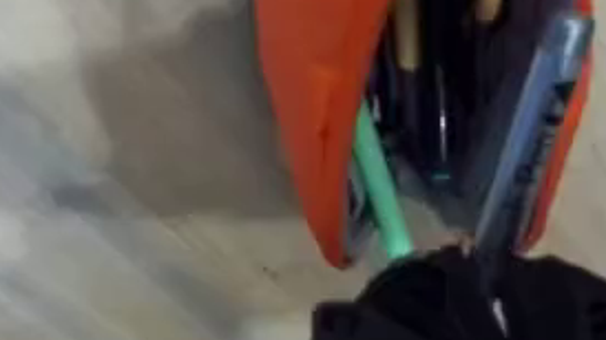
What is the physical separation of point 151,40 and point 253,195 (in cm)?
7.9

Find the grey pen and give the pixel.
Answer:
[531, 140]

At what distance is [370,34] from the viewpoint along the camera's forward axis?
217 millimetres

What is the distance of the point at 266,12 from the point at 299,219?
0.127 m

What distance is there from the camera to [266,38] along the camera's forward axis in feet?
0.817

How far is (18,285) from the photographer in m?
0.335

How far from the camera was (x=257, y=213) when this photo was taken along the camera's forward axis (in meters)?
0.344

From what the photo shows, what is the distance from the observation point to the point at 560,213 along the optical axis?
381 millimetres

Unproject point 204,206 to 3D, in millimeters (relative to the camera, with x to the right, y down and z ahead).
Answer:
(-41, 15, 337)

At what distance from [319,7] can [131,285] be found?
17.9cm

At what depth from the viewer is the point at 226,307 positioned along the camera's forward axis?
365 mm

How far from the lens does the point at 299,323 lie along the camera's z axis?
0.380 meters

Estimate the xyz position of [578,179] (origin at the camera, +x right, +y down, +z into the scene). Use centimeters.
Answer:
(12.7, 0.5, 37.4)

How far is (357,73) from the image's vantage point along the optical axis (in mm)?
219
